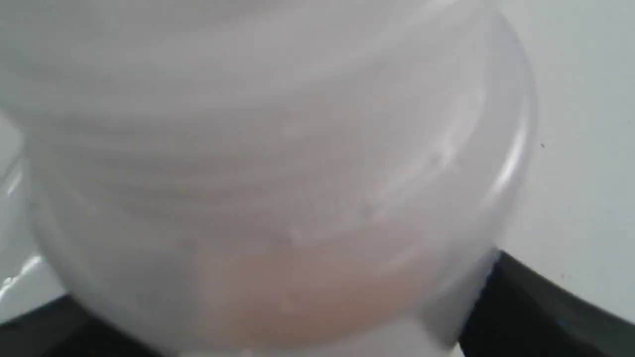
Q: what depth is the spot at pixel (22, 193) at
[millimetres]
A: 292 millimeters
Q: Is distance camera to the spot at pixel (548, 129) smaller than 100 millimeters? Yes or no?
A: no
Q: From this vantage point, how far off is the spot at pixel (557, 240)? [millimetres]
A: 223 millimeters
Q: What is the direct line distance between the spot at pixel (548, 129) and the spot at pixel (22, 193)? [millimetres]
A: 332 millimeters
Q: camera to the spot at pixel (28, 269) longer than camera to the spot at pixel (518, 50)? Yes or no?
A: no
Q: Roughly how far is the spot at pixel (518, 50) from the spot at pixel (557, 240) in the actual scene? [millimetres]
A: 143 millimeters
